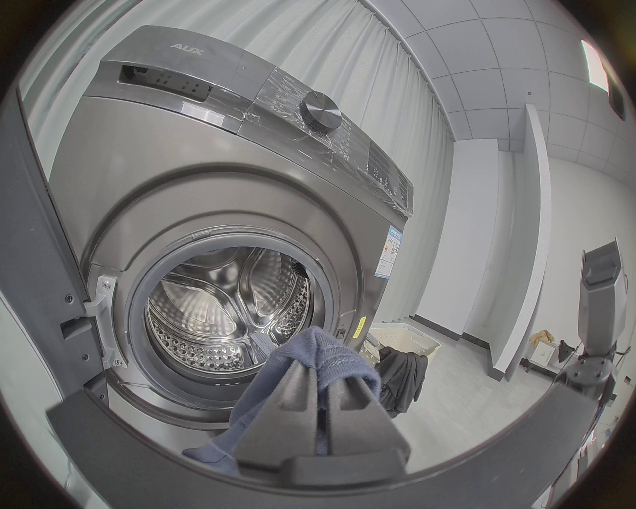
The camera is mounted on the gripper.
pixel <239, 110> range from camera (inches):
5
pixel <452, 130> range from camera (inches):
71
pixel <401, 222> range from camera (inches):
14
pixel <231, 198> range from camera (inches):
7
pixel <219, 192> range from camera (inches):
7
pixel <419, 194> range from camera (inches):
58
